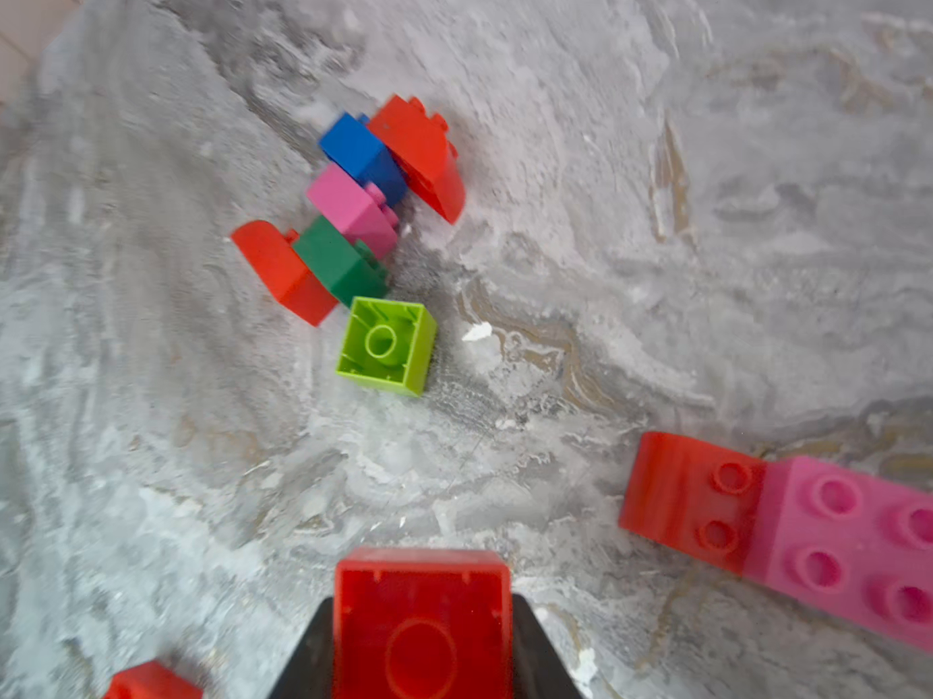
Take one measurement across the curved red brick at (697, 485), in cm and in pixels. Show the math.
True size ≈ 3.1 cm
Edge pixels: (679, 550), (709, 444)
Size in the image = √((709 - 679)² + (550 - 444)²) = 110 px
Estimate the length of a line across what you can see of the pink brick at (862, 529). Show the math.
True size ≈ 3.1 cm
Edge pixels: (836, 614), (878, 479)
Size in the image = √((878 - 836)² + (614 - 479)²) = 141 px
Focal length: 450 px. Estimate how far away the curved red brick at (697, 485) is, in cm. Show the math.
Distance from the camera = focal length × true size / size in the image = 450 × 3.1 / 110 = 12.7 cm
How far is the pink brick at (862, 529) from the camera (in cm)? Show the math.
Distance from the camera = focal length × true size / size in the image = 450 × 3.1 / 141 = 9.9 cm
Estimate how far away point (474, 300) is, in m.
0.196
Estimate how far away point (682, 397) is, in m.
0.160
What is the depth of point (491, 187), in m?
0.208
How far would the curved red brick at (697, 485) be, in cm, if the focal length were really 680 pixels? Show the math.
Distance from the camera = focal length × true size / size in the image = 680 × 3.1 / 110 = 19.2 cm
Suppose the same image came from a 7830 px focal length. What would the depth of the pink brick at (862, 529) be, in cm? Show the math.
Distance from the camera = focal length × true size / size in the image = 7830 × 3.1 / 141 = 172.1 cm
